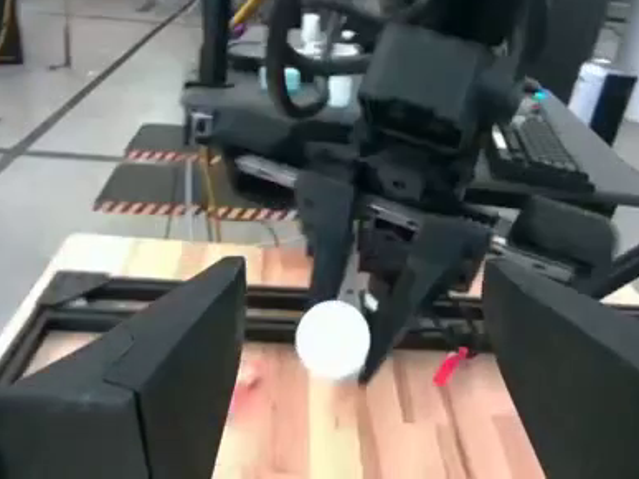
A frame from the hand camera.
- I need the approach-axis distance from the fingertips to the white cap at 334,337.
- It's 7.3 centimetres.
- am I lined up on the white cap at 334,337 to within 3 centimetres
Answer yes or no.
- no
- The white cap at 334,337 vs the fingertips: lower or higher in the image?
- The white cap at 334,337 is lower in the image.
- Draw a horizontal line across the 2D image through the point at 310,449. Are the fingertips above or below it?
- The fingertips appear above the point at 310,449 in the 2D image.
